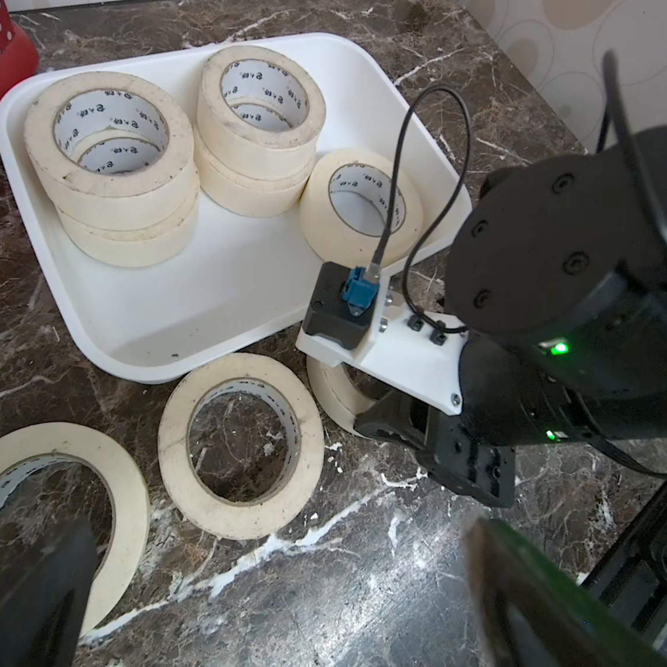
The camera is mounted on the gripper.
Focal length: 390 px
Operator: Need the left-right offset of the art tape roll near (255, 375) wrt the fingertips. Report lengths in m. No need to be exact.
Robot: Left by 0.02 metres.
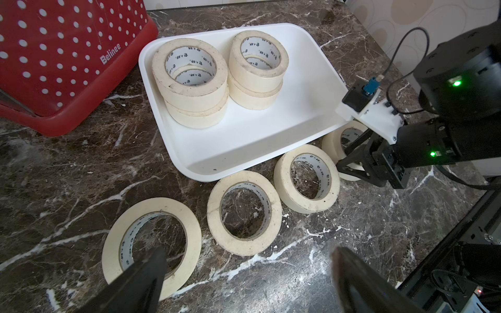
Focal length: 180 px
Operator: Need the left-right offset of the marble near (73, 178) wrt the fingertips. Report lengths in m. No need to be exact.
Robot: Left by 0.26 metres.
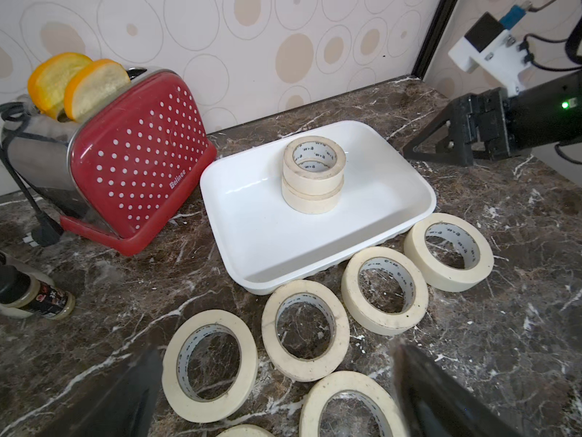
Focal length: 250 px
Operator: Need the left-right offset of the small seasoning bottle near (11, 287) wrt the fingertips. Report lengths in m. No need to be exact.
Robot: Left by 0.32 metres.
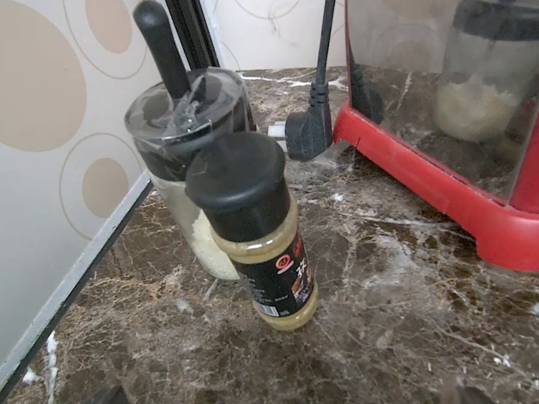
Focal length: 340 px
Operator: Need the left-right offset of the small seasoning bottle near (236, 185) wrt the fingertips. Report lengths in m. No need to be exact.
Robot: Left by 0.02 metres.
